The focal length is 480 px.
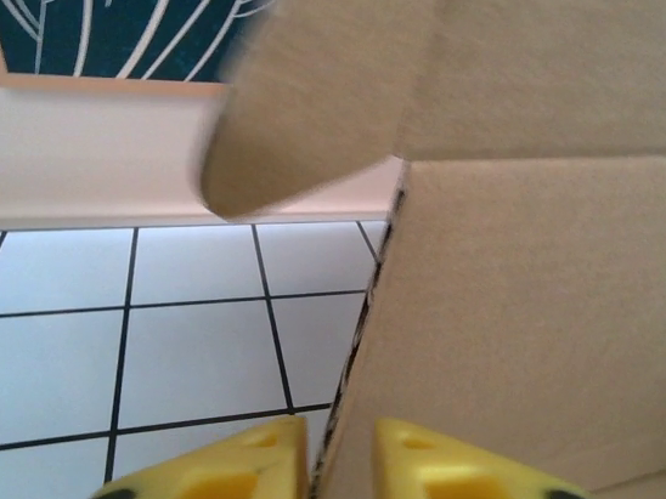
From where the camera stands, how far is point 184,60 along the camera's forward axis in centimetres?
38.2

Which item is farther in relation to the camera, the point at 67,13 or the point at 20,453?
the point at 67,13

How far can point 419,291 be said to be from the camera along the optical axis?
0.10 meters

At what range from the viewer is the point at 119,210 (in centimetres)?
43.3

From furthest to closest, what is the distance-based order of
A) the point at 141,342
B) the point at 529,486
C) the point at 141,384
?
1. the point at 141,342
2. the point at 141,384
3. the point at 529,486

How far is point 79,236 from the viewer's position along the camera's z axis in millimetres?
392

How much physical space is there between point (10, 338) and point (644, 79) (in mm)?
350

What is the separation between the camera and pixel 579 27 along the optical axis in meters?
0.08

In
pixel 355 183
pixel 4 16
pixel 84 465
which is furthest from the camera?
pixel 355 183

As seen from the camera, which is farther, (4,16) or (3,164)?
(3,164)

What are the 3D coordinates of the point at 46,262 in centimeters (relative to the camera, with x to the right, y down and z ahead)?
(-21.7, 1.0, 36.2)

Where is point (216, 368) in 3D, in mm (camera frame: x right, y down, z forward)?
(-74, 76, 304)

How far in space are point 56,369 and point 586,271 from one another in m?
0.29

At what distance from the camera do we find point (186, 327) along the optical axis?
32.8 cm

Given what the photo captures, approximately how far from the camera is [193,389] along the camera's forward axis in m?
0.29

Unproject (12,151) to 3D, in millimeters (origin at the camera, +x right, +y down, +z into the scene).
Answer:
(-260, -80, 390)

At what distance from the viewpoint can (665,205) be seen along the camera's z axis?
114mm

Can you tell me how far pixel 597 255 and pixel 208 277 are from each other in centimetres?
30.3

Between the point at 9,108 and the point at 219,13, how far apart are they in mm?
178

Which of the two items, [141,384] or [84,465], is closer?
[84,465]

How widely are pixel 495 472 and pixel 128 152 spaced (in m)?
0.41

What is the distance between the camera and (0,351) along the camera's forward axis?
0.960 feet

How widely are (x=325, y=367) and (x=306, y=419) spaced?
4.2 centimetres
